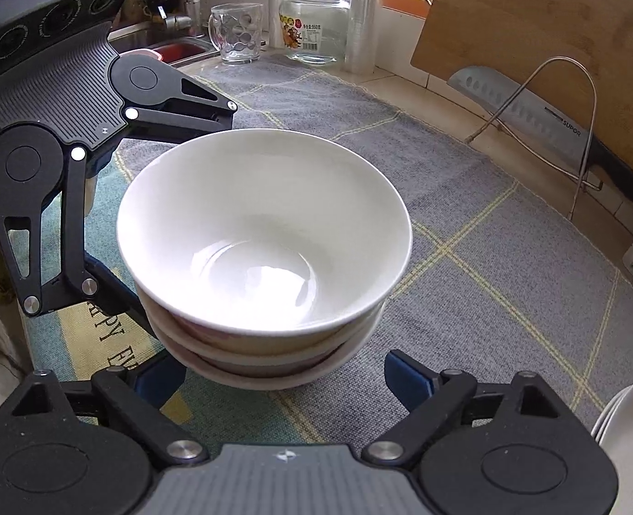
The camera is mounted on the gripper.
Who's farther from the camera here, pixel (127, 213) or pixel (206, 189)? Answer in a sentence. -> Pixel (206, 189) is the farther one.
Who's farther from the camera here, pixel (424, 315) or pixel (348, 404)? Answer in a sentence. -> Pixel (424, 315) is the farther one.
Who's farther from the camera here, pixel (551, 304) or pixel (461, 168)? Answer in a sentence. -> Pixel (461, 168) is the farther one.
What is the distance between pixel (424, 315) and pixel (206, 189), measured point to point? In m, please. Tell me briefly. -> Somewhere around 0.146m.
